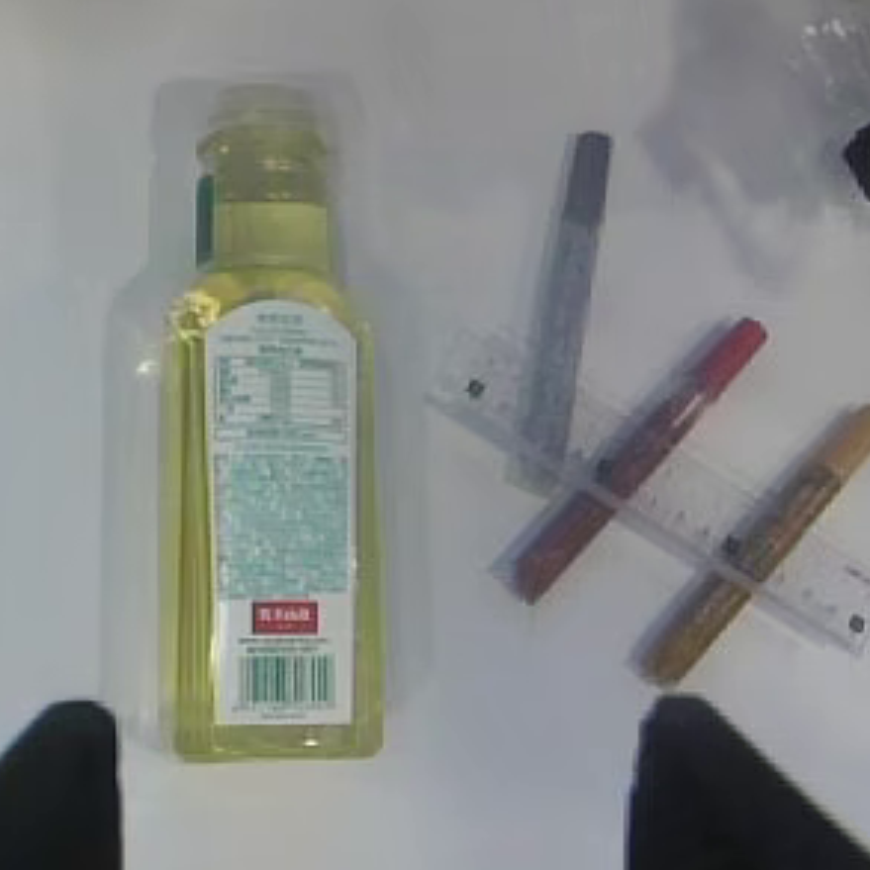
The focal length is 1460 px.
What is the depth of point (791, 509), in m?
0.496
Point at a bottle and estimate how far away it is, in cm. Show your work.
Pixel: (268, 432)
Opposite edges: (164, 423), (372, 423)
Span in the image = 372 - 164 = 208 px
Actual span ~ 5.9 cm
Distance from the camera = focal length * actual span / span in the image = 1460 * 5.9 / 208 = 41.4 cm
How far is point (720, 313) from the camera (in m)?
0.518
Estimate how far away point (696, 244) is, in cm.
52.2
